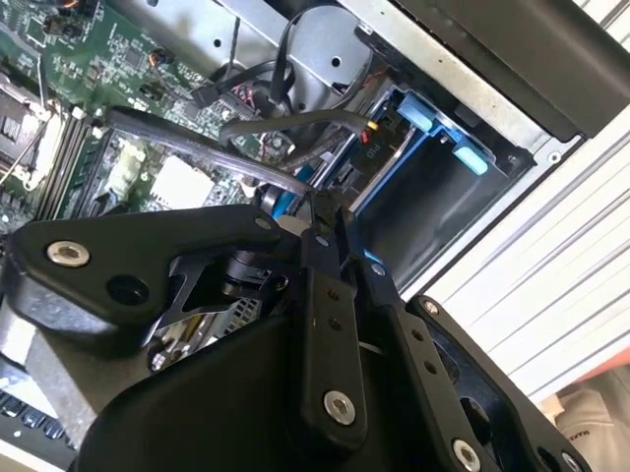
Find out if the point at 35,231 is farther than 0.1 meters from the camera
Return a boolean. false
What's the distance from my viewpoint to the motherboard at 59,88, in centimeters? 32.4 centimeters
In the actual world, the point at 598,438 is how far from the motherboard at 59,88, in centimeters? 71.9 centimeters
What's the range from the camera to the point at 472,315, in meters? 0.392 meters
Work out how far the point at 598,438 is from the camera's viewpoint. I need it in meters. 0.498 meters
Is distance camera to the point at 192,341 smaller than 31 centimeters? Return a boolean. false
